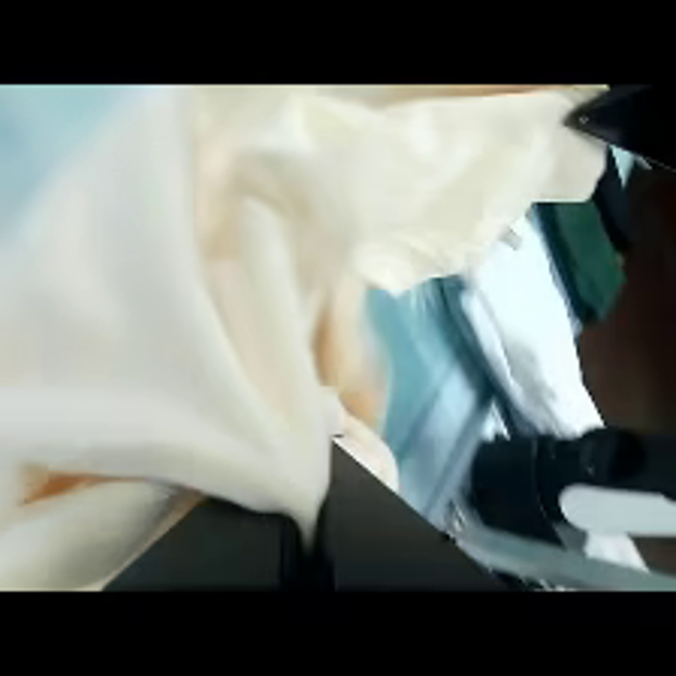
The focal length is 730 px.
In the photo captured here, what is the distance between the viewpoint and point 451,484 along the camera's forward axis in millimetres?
734

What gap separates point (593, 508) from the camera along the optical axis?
2.222 feet

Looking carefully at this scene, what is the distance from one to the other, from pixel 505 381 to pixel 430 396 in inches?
4.73

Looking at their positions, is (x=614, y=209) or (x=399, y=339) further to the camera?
(x=614, y=209)

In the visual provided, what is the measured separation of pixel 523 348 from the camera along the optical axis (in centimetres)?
81.2

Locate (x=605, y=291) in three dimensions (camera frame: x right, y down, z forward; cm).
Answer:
(42.8, -8.7, 107.0)

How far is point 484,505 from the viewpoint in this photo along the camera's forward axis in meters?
0.740

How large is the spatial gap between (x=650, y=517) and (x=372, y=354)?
29.0 centimetres

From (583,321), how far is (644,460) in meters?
0.396

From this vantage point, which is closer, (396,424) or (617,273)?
(396,424)

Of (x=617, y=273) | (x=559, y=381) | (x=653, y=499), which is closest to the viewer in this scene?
(x=653, y=499)

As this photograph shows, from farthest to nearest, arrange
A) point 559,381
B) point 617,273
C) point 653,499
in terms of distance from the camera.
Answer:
1. point 617,273
2. point 559,381
3. point 653,499

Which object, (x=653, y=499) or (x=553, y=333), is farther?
(x=553, y=333)

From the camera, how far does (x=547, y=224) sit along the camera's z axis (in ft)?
3.236

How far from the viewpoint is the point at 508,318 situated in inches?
31.48

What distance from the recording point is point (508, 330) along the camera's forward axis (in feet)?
2.630

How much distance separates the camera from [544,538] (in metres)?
0.694

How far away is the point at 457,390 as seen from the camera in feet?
2.603

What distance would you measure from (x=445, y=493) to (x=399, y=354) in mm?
145

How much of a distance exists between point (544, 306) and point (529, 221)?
0.407 feet

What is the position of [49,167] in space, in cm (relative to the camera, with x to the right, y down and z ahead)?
(-16.5, -11.4, 45.1)

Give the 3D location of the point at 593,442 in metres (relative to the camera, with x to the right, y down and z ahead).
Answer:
(0.269, 0.089, 0.700)

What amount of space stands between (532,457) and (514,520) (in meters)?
0.065
